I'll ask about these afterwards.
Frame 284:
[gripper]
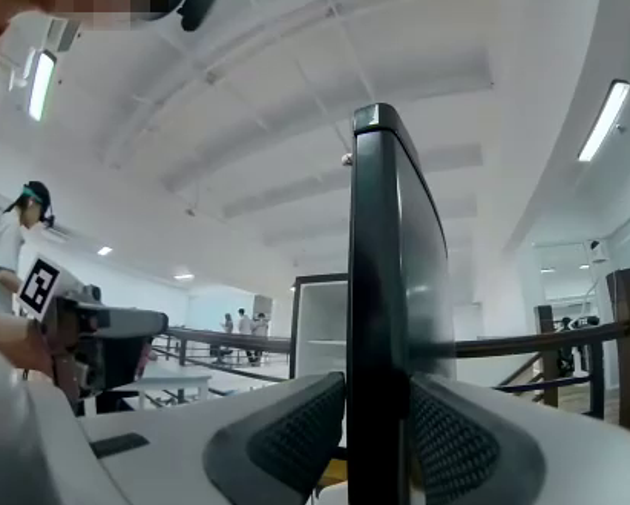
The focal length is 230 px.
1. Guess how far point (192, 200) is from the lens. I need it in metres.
4.53m.
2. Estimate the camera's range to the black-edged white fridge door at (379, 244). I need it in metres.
0.11m.
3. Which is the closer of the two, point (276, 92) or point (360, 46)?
Point (360, 46).
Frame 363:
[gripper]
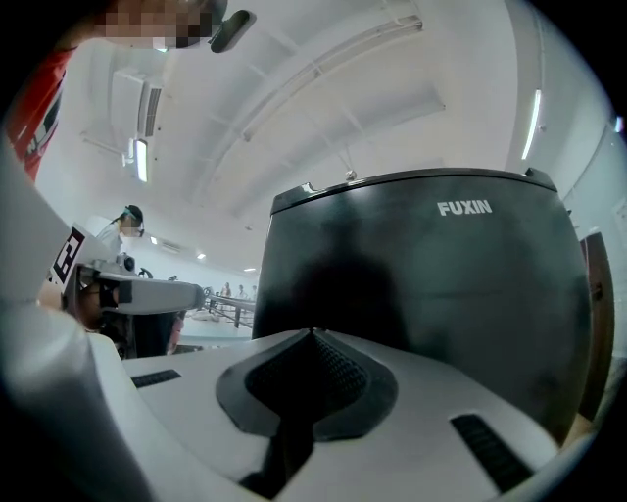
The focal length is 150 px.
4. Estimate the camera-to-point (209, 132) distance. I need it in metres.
1.70m.
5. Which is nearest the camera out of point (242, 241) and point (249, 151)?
Point (249, 151).
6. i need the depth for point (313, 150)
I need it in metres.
2.32m.
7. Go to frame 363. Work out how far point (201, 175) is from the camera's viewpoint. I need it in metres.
2.53m.
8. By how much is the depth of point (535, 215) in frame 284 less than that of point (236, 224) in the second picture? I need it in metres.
2.49m.
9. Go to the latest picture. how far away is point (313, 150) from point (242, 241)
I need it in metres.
3.48m.
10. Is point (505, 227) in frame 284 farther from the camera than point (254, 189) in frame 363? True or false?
False.
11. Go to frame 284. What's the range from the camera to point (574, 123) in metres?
0.72m.
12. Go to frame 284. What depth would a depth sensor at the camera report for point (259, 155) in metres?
3.48m.
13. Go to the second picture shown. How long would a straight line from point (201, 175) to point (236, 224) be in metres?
1.82m.
